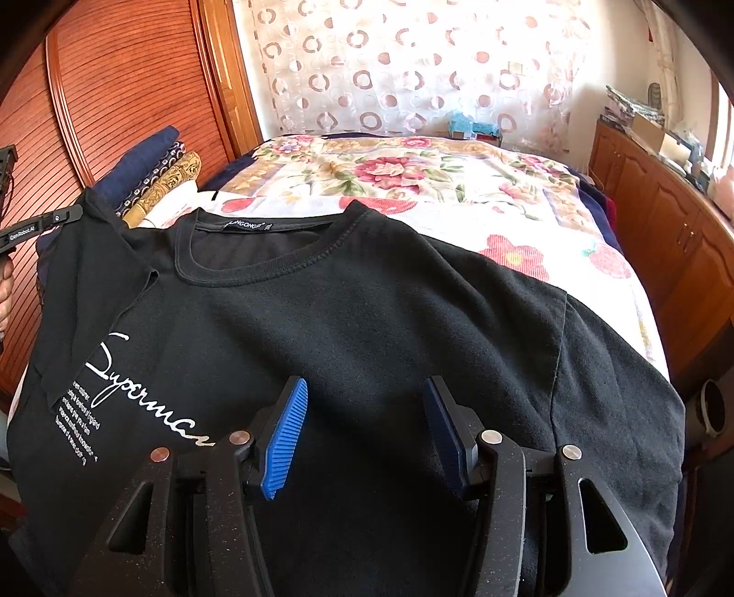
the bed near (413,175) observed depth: 31.6 inches
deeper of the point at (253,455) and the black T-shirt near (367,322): The black T-shirt near (367,322)
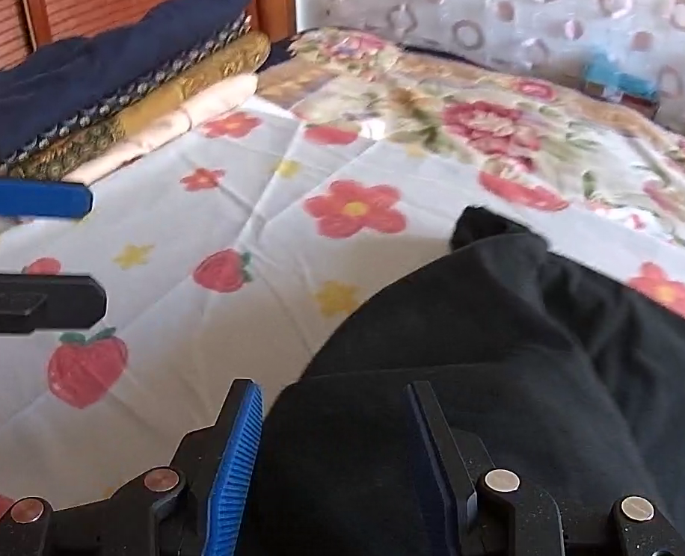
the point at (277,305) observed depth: 9.4 inches
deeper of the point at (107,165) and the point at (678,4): The point at (678,4)
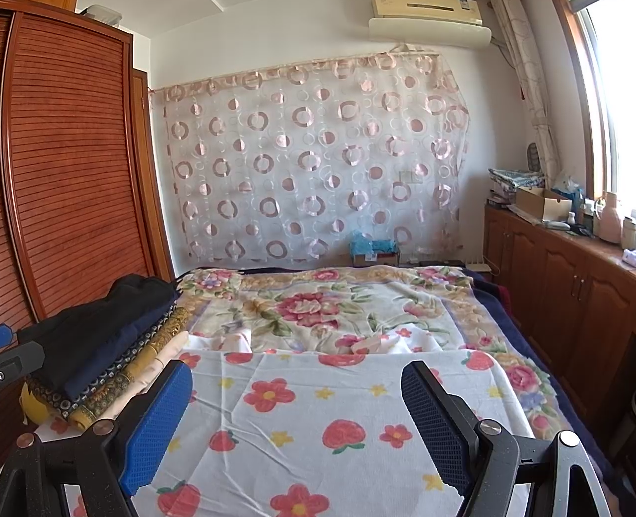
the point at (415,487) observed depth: 9.0 inches
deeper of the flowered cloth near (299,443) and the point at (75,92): The point at (75,92)
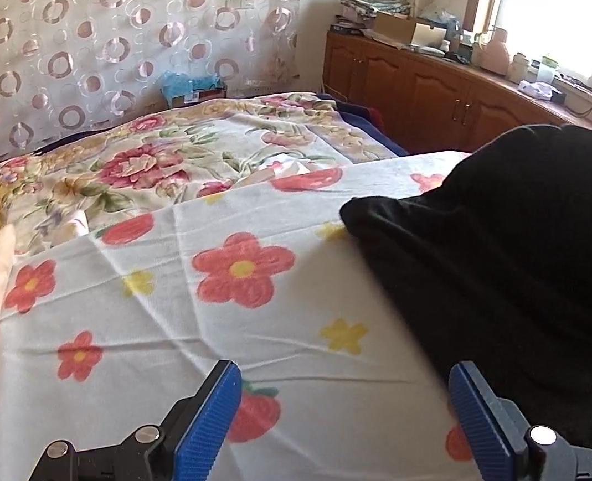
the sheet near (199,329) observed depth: 7.1 inches
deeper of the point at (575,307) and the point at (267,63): The point at (267,63)
